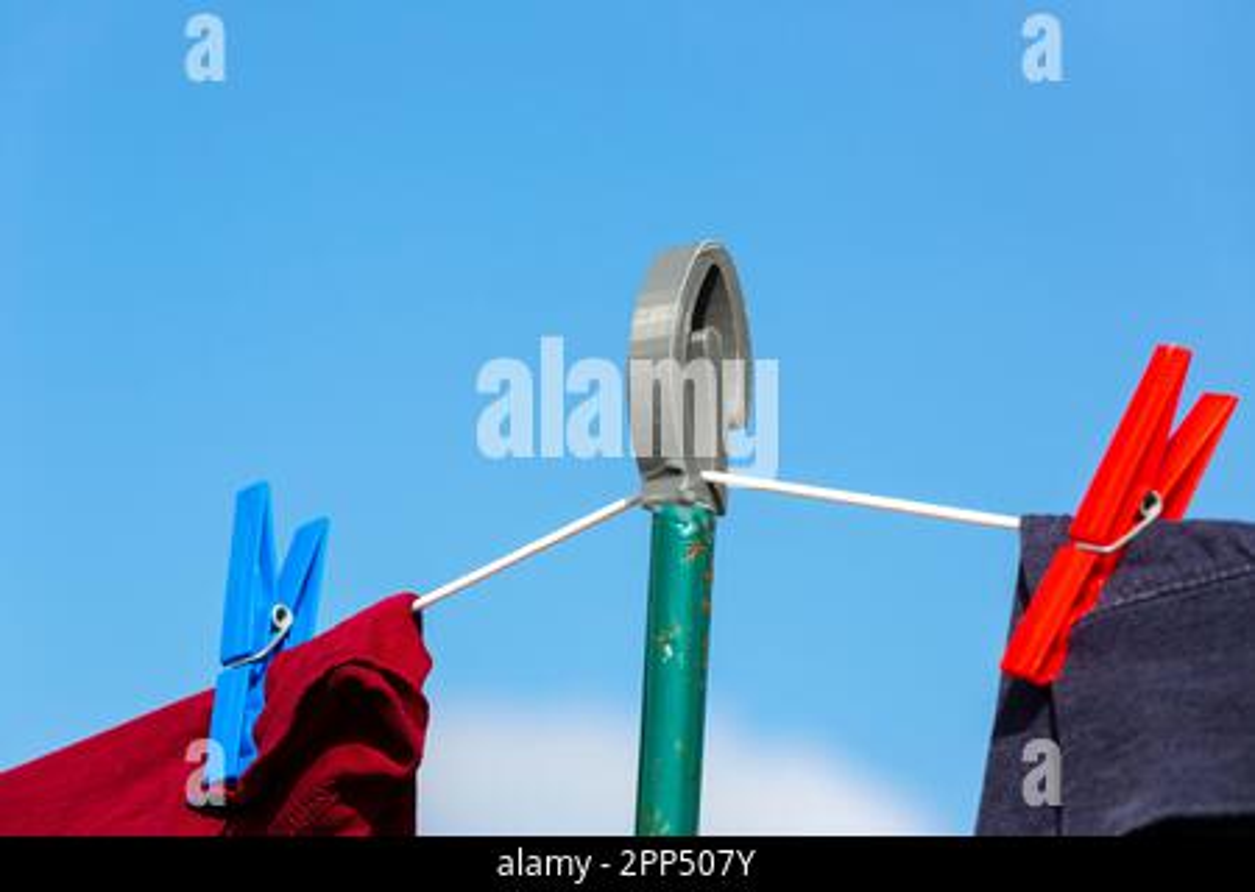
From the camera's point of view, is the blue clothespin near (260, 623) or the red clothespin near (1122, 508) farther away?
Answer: I'd go with the blue clothespin.
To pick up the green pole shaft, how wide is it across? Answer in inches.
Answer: The green pole shaft: about 0.5 inches.
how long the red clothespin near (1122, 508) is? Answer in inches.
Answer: It measures roughly 2.8 inches.
